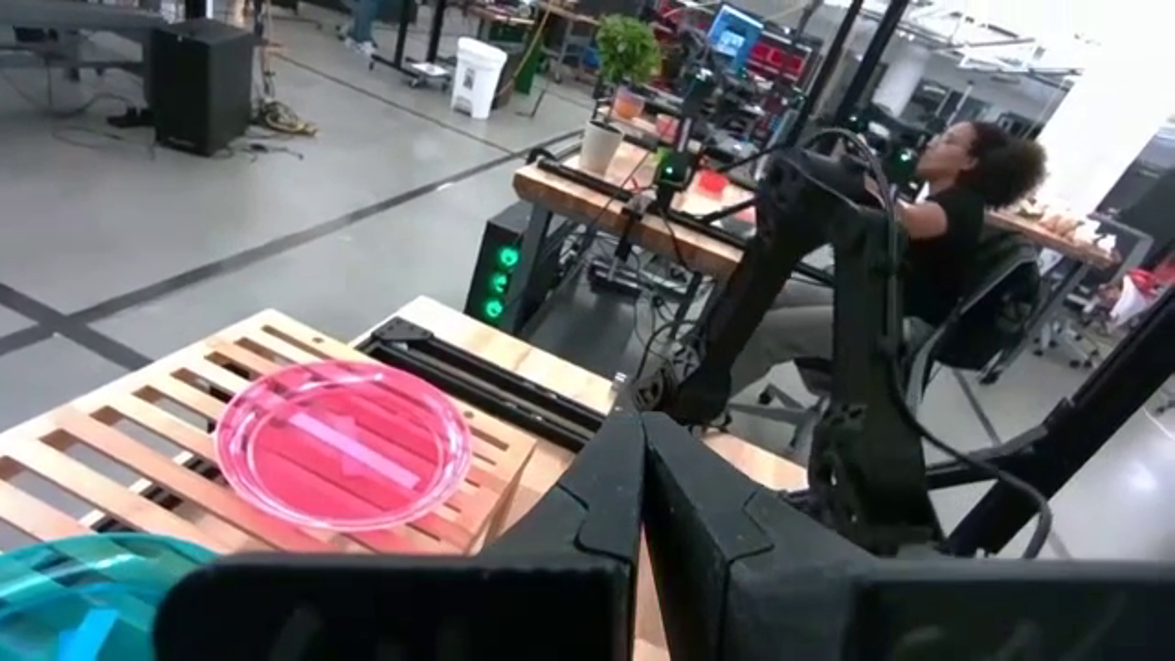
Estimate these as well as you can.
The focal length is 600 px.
**Question:** Find the true width of the pink plate.
A) 542 mm
B) 287 mm
C) 152 mm
**Answer:** C) 152 mm

